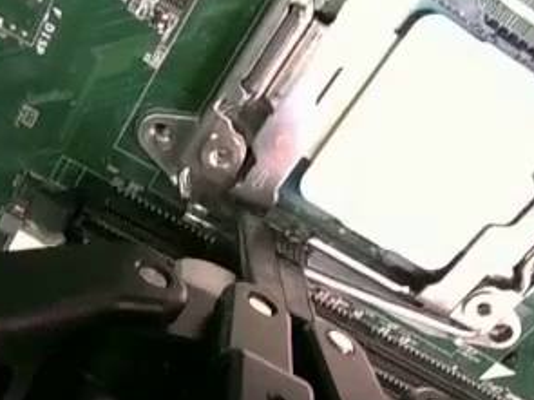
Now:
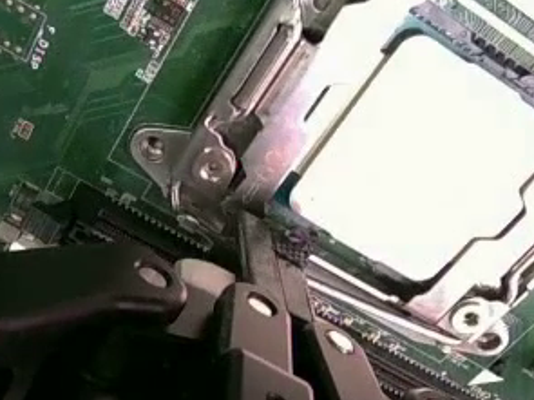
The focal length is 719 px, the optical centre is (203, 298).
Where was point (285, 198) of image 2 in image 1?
[295, 184]
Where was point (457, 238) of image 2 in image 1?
[469, 227]
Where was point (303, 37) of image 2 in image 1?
[315, 17]
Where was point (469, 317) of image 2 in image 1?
[482, 308]
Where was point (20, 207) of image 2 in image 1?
[24, 197]
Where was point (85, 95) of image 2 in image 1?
[92, 80]
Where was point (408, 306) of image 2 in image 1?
[420, 297]
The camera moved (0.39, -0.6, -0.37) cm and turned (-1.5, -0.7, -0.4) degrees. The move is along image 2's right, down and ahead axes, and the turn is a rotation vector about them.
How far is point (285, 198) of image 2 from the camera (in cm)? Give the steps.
Same point in image 1: (295, 184)
Lens distortion: small
With the camera's turn undone = (295, 184) rotated by (1.5, 0.7, 0.4) degrees = (305, 165)
Parallax in y = 165 - 198 = -33 px
Pixels from centre = 165 - 298 = -133 px
Depth = (focal length * move down - pixels from centre * move ahead) / parallax = (719 * (-0.6) - (-133) * (-0.37)) / (-33) = (-431.4 - 49.21) / (-33) = -480.61 / (-33) = 14.6 cm
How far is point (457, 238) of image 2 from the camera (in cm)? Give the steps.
Same point in image 1: (469, 227)
Lens distortion: small
With the camera's turn undone = (469, 227) rotated by (1.5, 0.7, 0.4) degrees = (480, 209)
Parallax in y = 209 - 238 = -29 px
Pixels from centre = 209 - 298 = -89 px
Depth = (focal length * move down - pixels from centre * move ahead) / parallax = (719 * (-0.6) - (-89) * (-0.37)) / (-29) = (-431.4 - 32.93) / (-29) = -464.33 / (-29) = 16.0 cm
